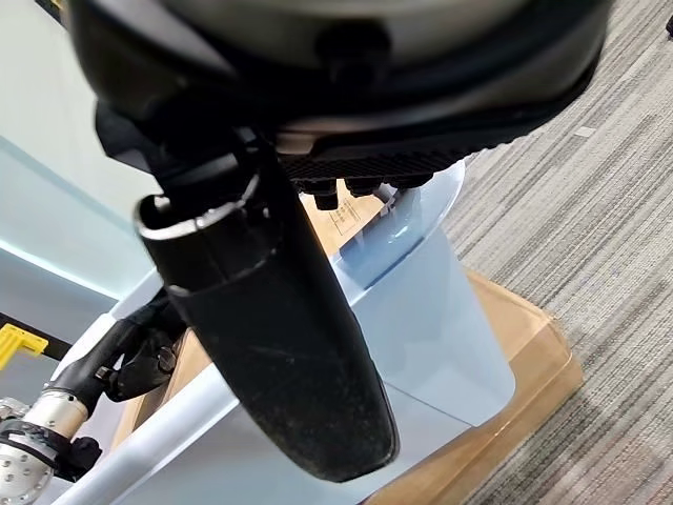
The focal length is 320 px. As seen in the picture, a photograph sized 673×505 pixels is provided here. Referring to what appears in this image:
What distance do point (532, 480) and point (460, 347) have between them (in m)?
0.312

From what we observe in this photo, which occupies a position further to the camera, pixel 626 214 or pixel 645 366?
pixel 626 214

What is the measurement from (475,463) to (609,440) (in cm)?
16.7

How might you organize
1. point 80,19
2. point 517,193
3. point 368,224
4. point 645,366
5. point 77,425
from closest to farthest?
1. point 80,19
2. point 368,224
3. point 77,425
4. point 645,366
5. point 517,193

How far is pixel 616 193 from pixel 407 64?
741mm

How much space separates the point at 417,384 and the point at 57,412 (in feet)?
1.120

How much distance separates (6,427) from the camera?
0.272 meters

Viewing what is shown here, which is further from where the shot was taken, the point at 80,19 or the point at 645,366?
the point at 645,366

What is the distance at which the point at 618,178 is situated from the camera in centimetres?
59.6

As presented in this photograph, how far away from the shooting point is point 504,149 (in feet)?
2.764

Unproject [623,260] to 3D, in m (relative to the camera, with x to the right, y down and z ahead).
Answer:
(0.460, -0.003, 0.511)

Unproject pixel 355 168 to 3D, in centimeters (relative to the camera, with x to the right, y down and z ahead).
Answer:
(0.4, -2.2, 7.3)

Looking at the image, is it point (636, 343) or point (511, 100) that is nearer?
point (511, 100)

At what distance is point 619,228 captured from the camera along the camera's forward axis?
542 millimetres

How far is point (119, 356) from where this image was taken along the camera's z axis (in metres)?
0.369

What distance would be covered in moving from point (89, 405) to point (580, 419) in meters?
0.598

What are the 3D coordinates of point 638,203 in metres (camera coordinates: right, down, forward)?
(0.521, -0.101, 0.546)

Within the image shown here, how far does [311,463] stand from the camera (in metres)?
0.088

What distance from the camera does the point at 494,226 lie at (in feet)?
2.353

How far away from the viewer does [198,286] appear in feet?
0.203

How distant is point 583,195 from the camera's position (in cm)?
62.3

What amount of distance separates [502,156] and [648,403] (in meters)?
0.632

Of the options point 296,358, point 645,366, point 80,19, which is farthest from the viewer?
point 645,366
